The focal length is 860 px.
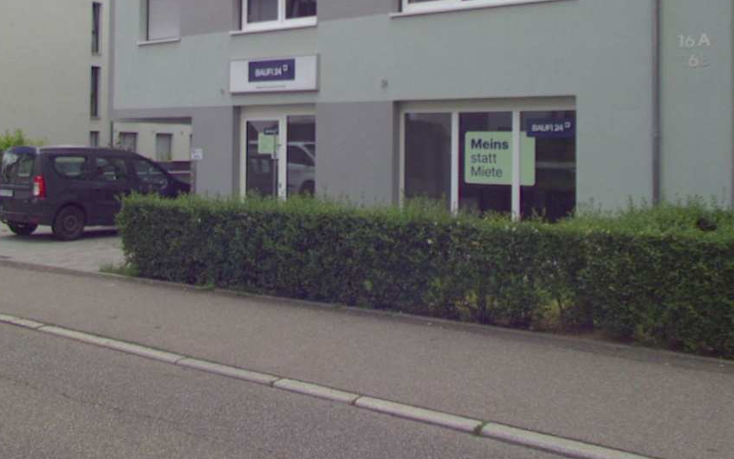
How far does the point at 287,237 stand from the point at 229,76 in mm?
7190

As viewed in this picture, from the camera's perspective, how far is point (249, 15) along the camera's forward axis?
15380 millimetres

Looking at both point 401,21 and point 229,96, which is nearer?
point 401,21

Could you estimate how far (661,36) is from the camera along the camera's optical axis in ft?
36.7

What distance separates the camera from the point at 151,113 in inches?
650

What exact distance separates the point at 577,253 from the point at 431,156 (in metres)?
9.57

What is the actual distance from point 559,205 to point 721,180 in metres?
6.30

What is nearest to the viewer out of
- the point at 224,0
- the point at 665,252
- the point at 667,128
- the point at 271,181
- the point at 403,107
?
the point at 665,252

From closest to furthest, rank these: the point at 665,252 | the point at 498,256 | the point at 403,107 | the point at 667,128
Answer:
the point at 665,252 → the point at 498,256 → the point at 667,128 → the point at 403,107

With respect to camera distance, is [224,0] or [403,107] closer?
[403,107]

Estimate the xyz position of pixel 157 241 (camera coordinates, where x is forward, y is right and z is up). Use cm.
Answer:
(986, -244, -14)

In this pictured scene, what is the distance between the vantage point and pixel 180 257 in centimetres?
966

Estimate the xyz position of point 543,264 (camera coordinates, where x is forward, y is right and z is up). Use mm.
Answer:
(7369, 1416, -259)

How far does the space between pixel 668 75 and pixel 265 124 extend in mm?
8256

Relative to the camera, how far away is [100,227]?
14987 millimetres

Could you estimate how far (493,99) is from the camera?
1284cm

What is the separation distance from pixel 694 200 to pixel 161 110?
381 inches

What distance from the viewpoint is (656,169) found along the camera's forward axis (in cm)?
1147

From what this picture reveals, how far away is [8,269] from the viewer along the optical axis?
1095cm

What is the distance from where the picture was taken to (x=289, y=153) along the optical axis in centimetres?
1502

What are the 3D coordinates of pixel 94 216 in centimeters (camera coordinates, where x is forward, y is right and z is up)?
(1466, -477, 19)

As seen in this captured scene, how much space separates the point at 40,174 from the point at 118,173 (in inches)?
74.2

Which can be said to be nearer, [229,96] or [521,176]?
[521,176]
